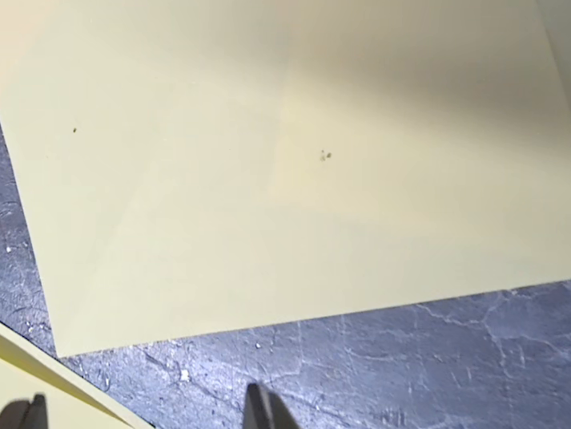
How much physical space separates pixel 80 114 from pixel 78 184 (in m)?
0.027

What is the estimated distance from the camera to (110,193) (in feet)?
0.665

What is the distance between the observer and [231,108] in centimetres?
19.1

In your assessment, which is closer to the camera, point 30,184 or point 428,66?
point 428,66

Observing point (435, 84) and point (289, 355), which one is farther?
point (289, 355)

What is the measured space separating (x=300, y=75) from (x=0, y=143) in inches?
5.00

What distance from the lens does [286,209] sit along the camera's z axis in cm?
19.5

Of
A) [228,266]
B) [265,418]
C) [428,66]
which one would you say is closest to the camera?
[265,418]

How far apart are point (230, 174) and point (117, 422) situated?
10.6cm

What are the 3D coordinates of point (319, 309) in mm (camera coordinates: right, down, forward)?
(9, 29, 199)

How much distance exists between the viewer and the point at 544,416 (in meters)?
0.196

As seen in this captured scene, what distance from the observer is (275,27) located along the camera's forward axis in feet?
0.604

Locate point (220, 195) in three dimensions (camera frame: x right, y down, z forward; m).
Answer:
(-0.024, -0.007, 0.197)

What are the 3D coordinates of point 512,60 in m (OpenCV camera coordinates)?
(0.063, -0.043, 0.178)

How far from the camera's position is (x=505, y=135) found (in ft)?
0.598

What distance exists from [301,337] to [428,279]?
45mm

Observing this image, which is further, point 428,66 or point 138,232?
point 138,232

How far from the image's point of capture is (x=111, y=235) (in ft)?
0.676

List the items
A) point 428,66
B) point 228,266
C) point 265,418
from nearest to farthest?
point 265,418
point 428,66
point 228,266

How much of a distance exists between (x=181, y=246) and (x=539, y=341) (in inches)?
4.44

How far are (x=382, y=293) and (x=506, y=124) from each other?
6.1 centimetres

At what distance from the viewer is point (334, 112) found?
7.35 inches

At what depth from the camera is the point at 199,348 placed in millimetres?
208
